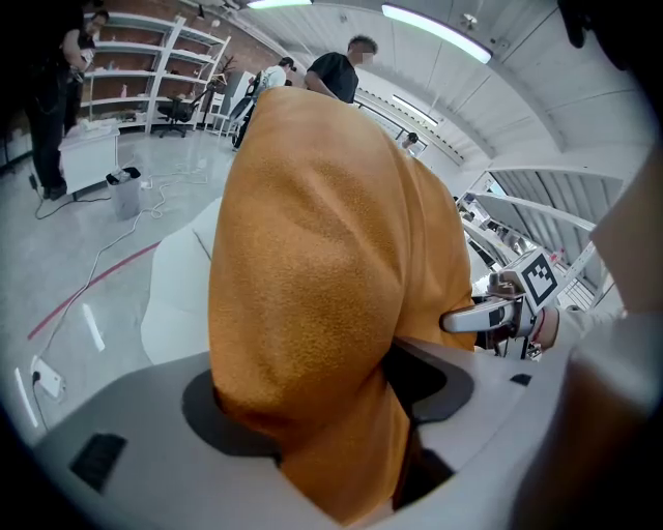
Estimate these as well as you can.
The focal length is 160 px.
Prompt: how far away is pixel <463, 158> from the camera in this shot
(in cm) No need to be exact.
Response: 345

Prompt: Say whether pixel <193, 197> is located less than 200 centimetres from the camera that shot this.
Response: yes

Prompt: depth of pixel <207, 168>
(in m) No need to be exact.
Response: 1.37

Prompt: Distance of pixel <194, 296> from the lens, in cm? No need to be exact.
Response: 37

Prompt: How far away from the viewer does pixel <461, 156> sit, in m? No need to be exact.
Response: 3.44

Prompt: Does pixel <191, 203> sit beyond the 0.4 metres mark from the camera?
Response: yes

